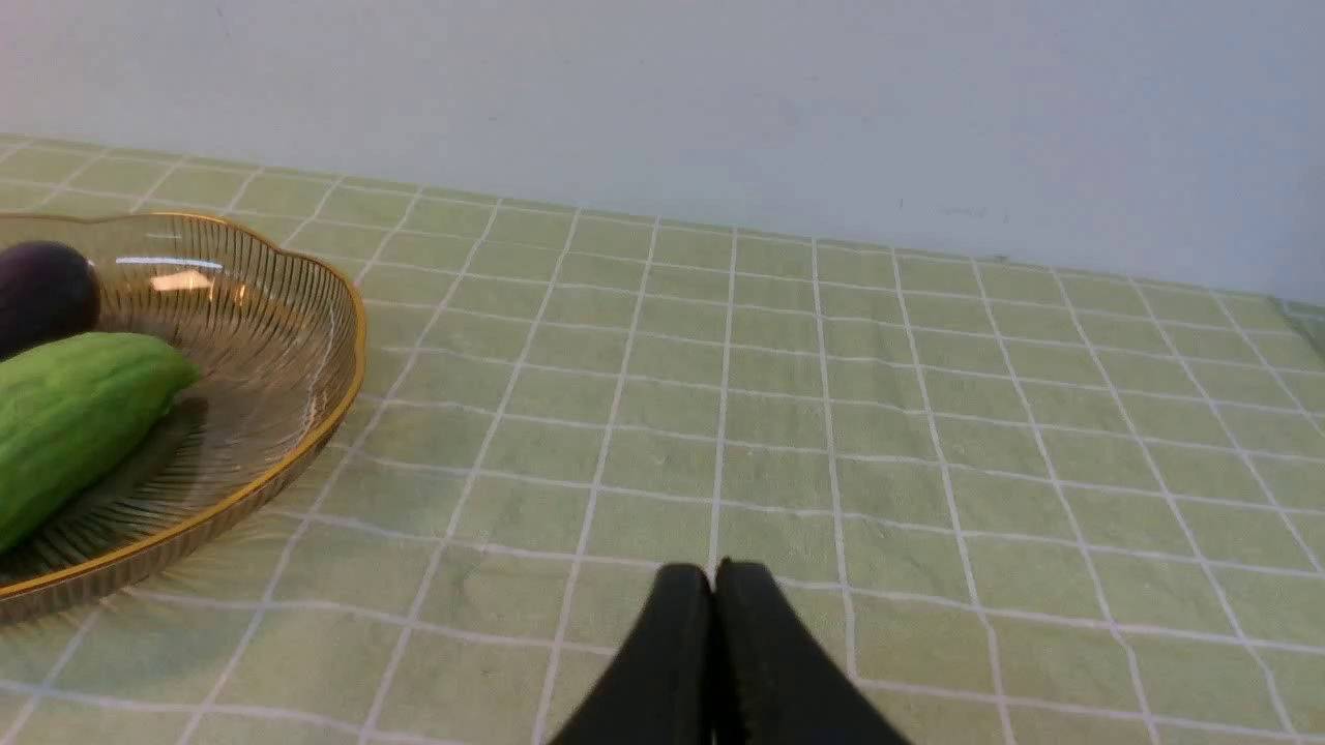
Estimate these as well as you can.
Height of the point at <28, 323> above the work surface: 3 centimeters
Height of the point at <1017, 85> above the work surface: 11 centimeters
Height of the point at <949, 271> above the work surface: 0 centimeters
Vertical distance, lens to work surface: 25 centimeters
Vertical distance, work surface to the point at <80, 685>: 0 centimeters
